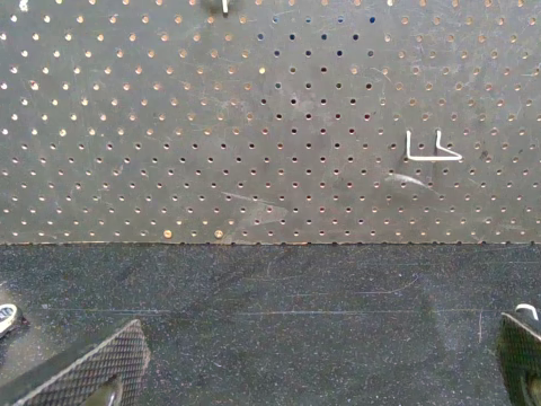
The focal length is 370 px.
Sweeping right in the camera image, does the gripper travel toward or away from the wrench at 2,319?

away from

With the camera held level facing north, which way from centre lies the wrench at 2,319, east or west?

west

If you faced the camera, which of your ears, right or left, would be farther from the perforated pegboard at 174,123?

left

